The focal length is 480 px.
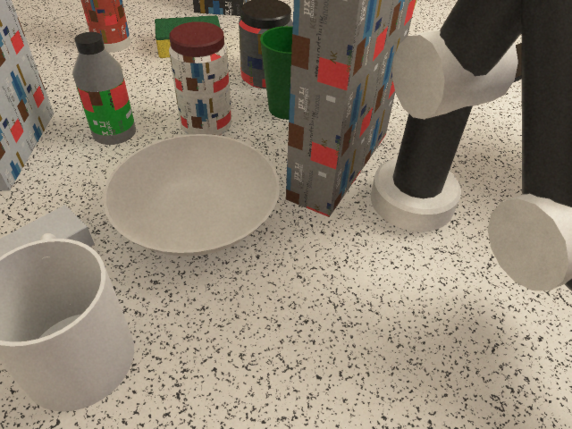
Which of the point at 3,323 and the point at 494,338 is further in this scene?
the point at 494,338

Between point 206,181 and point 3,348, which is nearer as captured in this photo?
point 3,348

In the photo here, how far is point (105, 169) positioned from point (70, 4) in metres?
0.520

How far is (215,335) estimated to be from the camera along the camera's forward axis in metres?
0.430

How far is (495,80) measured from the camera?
1.360ft

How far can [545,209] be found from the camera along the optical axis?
0.336 m

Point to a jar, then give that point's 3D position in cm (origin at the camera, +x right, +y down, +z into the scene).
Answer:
[201, 78], at (-10.0, -16.1, 56.2)

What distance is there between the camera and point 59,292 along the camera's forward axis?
40.8 cm

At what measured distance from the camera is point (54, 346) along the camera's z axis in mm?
315

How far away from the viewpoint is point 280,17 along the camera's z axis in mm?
650

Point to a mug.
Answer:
(48, 305)

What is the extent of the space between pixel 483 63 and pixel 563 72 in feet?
0.282

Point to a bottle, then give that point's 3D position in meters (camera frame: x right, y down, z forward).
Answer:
(102, 91), at (-0.217, -0.145, 0.563)

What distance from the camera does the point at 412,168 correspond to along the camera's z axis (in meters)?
0.492

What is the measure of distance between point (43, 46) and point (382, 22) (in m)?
0.619

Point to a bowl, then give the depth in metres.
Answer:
[191, 194], 0.551 metres

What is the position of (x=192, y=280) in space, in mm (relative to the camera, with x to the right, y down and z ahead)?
(-93, 65, 472)

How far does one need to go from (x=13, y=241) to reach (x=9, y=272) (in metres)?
0.114

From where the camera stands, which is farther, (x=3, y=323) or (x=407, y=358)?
(x=407, y=358)

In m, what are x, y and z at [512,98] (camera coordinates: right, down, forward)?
(0.345, -0.176, 0.725)

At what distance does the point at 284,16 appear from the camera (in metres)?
0.654
